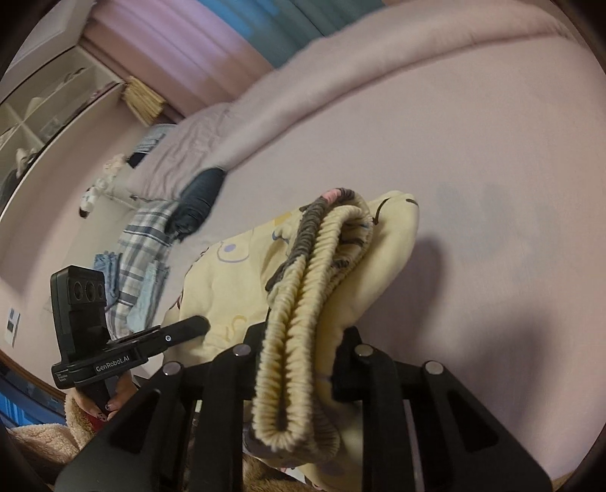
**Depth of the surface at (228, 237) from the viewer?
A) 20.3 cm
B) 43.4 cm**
B

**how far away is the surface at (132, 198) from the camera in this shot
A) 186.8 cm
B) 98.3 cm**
B

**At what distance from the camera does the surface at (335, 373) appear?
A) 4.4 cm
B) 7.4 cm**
B

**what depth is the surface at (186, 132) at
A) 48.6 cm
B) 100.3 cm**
B

